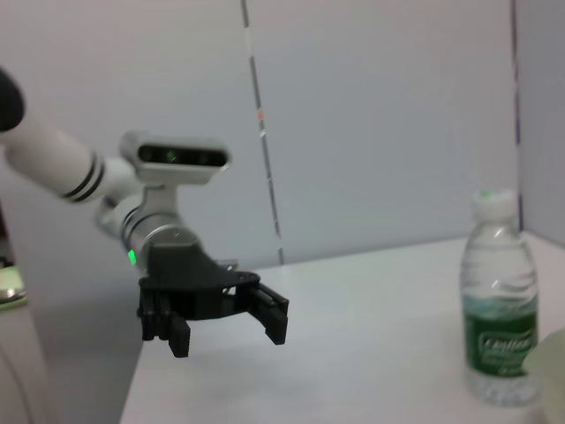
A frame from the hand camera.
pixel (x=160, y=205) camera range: 20 inches.
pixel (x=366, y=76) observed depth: 32 inches.
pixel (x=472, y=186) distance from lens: 35 inches.
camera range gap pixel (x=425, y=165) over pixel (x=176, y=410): 14 inches.
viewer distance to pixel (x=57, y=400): 35 inches.
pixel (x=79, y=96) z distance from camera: 30 inches.
